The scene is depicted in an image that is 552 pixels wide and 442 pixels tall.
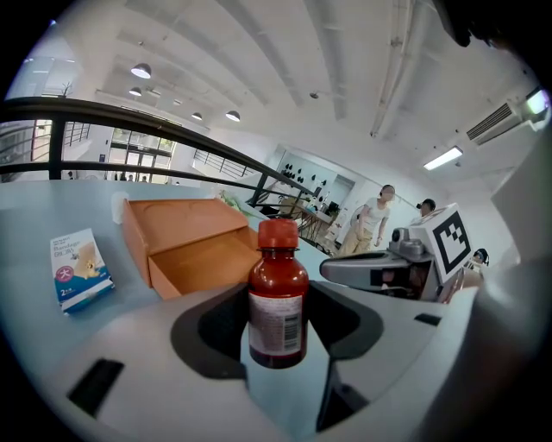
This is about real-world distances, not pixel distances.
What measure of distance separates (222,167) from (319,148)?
398.9 cm

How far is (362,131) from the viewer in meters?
3.03

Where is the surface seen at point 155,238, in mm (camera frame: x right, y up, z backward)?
(-172, -26, -147)

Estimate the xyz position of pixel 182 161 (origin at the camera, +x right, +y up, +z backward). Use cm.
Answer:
(-413.2, 261.2, -473.8)

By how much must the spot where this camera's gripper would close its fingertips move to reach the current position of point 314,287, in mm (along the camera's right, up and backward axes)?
(17, 9, 31)

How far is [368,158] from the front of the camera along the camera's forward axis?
122.95 inches

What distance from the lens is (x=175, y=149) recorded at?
4208 millimetres

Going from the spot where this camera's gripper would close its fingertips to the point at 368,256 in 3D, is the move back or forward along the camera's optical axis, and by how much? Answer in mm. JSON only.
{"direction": "forward", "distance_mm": 54}

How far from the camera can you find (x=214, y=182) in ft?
2.77

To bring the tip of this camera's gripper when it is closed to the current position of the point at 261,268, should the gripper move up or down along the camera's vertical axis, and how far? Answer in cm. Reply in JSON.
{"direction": "up", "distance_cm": 2.1}

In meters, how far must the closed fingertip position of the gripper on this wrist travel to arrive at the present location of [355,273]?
0.08

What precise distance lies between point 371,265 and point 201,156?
6974 mm

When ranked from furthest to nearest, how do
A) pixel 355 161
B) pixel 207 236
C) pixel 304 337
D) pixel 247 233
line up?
pixel 355 161 > pixel 247 233 > pixel 207 236 > pixel 304 337

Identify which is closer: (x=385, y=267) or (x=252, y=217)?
(x=385, y=267)

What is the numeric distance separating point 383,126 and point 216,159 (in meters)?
6.13

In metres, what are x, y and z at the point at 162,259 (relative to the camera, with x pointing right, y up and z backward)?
(-0.164, -0.056, -0.149)

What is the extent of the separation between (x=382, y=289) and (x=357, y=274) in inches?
1.35

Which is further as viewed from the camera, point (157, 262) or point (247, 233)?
point (247, 233)

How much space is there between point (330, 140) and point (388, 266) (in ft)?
14.94

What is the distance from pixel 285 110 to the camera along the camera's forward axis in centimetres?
382.3

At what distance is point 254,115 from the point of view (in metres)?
4.25

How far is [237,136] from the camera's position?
478.1cm

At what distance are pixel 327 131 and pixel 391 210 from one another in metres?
3.07

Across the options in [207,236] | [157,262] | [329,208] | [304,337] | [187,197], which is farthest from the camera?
[329,208]

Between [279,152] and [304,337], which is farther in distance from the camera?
[279,152]

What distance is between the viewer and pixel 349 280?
0.431 feet

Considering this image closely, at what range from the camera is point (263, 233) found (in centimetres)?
9.0
